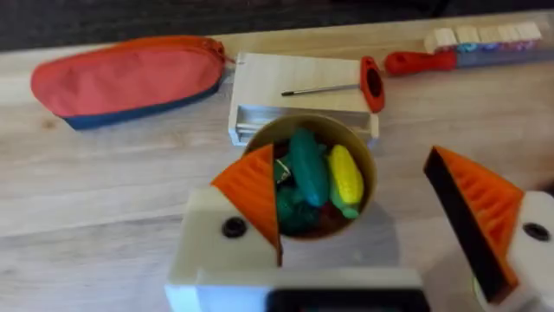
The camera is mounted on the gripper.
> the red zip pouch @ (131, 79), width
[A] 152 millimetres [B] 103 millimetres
[B] 103 millimetres
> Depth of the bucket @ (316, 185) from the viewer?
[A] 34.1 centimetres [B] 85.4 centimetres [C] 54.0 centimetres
[A] 34.1 centimetres
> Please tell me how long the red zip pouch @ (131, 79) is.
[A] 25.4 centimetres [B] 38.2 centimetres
[A] 25.4 centimetres
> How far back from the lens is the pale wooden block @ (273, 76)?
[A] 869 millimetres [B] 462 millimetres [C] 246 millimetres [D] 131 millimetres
[B] 462 millimetres
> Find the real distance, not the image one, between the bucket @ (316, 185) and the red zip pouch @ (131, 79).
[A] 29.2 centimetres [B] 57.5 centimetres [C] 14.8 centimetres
[A] 29.2 centimetres
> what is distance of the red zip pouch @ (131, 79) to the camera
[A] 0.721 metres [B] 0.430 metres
[B] 0.430 metres
